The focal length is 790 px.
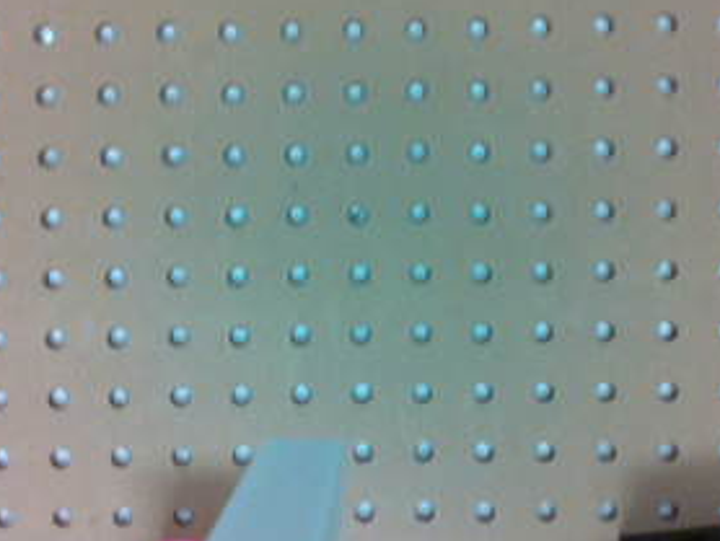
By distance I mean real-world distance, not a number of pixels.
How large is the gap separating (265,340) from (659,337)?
16.2 cm

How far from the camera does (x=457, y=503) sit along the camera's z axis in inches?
13.10

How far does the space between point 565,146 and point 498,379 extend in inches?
3.93

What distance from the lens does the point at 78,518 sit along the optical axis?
33.9 cm

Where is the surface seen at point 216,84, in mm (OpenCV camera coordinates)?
(-59, -76, 326)

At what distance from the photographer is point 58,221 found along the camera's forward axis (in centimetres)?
33.2

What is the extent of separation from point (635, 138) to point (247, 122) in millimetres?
158

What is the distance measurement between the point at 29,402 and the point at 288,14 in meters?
0.192

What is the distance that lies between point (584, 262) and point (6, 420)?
0.812ft

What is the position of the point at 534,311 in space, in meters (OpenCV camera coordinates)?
(0.072, 0.017, 0.327)

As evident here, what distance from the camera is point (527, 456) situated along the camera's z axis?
1.085 feet

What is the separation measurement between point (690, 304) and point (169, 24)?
241 millimetres

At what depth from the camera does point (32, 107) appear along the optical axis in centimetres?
32.9

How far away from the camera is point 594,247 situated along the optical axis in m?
0.324

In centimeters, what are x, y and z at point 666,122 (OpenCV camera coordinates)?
(12.4, -6.0, 32.0)

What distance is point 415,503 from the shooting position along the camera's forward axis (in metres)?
0.333

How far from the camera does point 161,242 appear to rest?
33.1cm

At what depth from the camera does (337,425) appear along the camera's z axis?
13.10 inches
